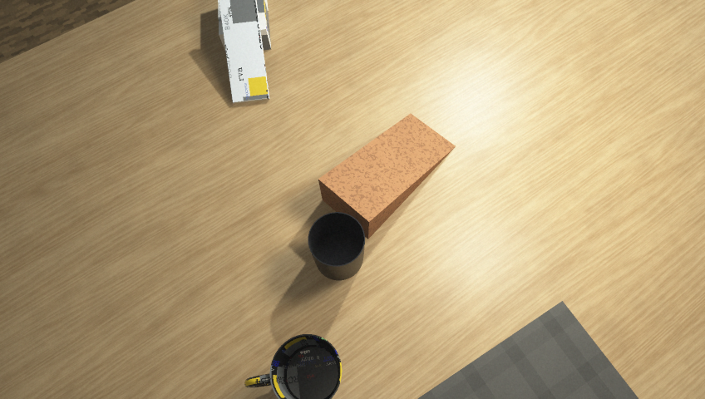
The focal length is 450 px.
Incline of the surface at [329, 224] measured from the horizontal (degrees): 89
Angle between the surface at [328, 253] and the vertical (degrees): 90
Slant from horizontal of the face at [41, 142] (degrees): 0
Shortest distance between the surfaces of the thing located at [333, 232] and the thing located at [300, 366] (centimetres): 7.6
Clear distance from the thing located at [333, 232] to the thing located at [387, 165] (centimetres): 1.0
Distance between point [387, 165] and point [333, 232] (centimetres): 11.3
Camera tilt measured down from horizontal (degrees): 67
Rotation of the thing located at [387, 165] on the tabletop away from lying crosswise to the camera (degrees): 48
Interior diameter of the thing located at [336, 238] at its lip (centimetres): 6.4
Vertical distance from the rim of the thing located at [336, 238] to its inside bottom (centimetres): 7.2
